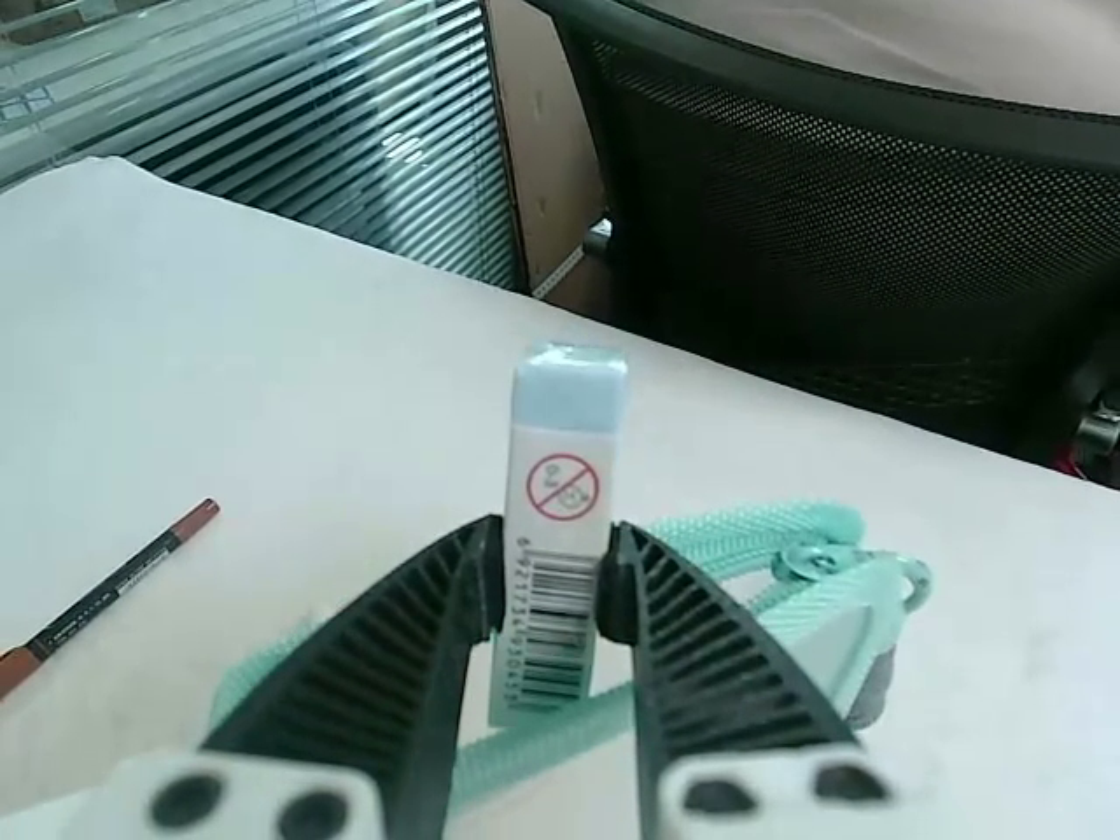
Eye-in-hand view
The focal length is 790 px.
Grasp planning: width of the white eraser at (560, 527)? I'd put it at 1.7 centimeters.
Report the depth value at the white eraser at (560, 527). That's 13.2 centimeters.
